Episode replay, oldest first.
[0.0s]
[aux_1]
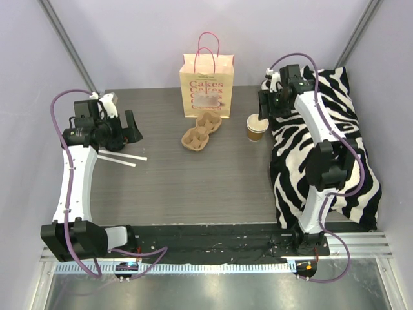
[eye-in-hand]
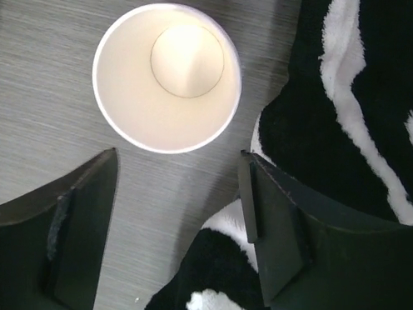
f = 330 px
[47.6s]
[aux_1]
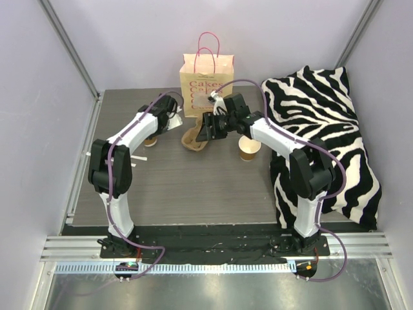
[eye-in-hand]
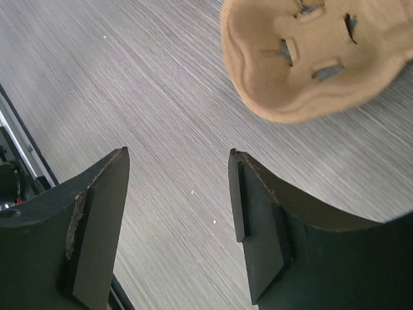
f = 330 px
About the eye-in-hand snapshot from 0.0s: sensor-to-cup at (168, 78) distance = 277 mm
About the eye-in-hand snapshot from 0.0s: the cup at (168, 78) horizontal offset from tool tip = left 13 mm
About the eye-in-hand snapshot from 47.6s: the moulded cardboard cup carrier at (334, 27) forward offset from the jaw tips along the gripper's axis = 110 mm
